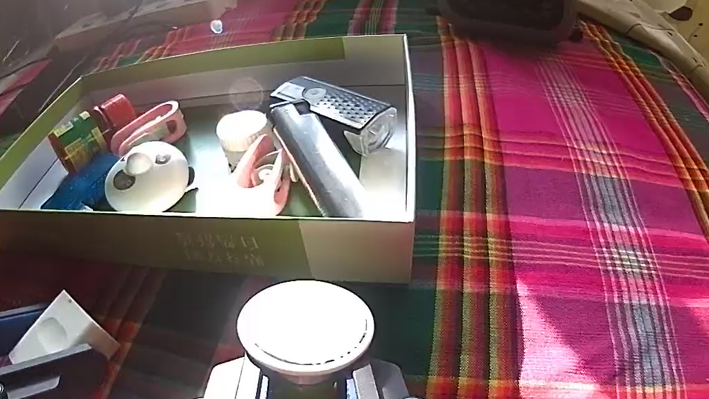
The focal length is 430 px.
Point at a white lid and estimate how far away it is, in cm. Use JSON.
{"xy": [236, 130], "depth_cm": 20.8}
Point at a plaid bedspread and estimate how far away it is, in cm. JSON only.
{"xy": [607, 286], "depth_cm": 13.2}
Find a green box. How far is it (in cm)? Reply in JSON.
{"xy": [217, 80], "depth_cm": 26.4}
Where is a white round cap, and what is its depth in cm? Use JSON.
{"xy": [305, 332], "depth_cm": 10.0}
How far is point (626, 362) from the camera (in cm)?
11.0
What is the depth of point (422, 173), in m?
0.193
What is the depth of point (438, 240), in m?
0.164
